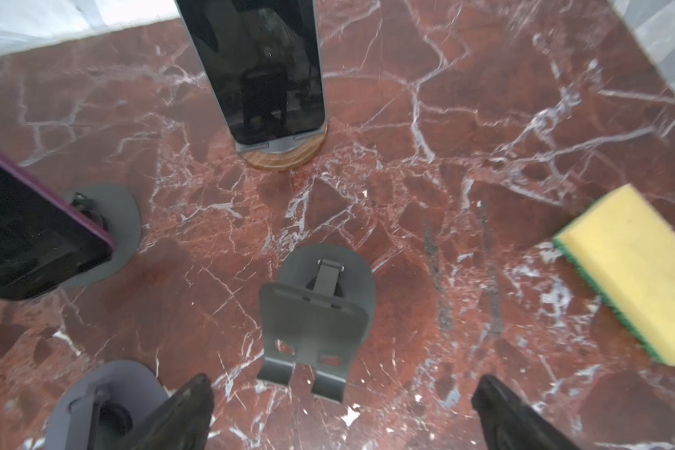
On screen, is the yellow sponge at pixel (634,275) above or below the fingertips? above
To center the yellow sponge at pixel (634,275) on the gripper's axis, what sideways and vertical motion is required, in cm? right: 22.8 cm, down: 2.9 cm
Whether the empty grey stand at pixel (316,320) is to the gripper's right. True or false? false
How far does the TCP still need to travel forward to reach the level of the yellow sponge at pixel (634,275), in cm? around 10.5 cm
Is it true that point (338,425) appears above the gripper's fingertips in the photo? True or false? false
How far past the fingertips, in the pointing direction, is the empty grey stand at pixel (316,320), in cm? around 4.6 cm
